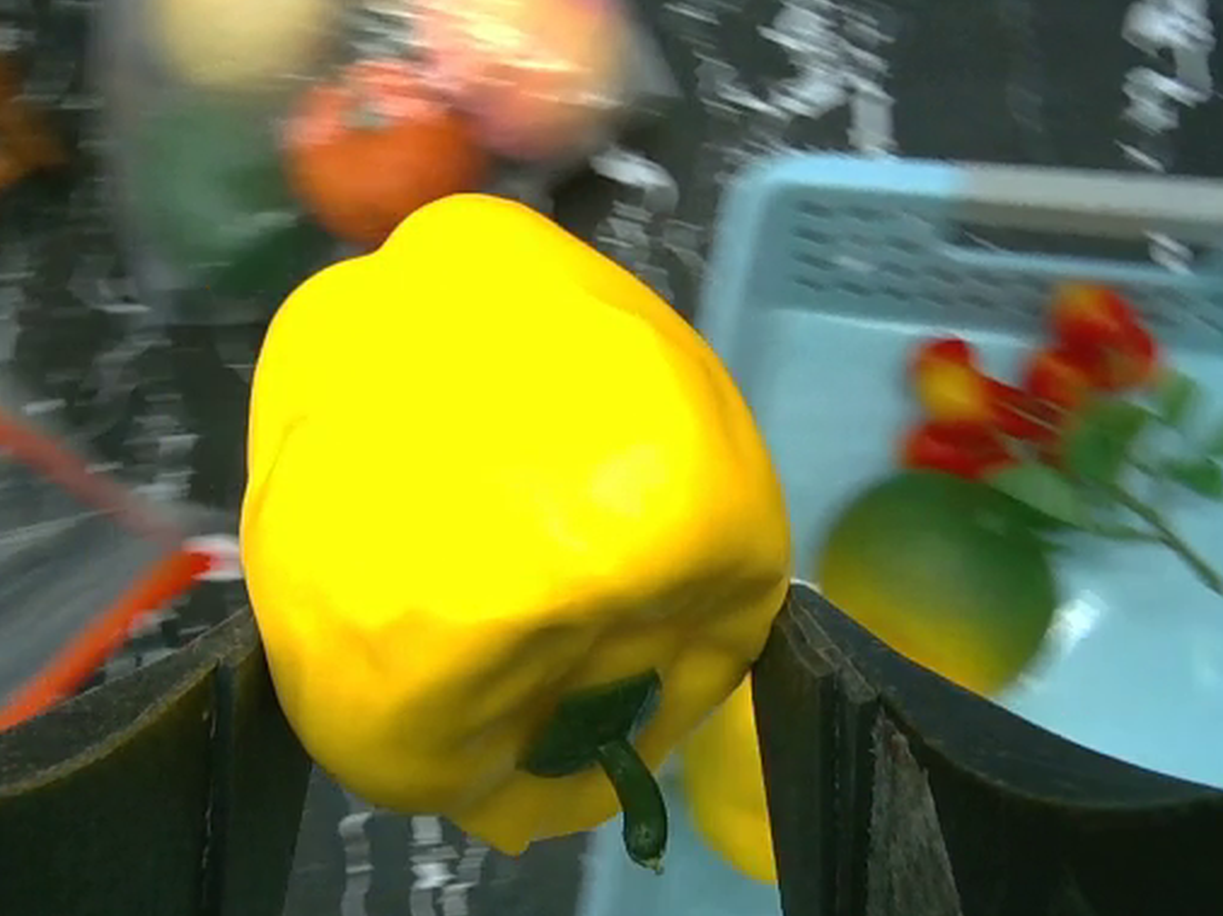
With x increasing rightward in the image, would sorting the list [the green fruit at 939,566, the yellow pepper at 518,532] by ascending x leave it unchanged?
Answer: no
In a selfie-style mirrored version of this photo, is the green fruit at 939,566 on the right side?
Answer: no
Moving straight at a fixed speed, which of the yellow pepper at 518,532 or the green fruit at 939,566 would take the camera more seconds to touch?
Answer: the green fruit
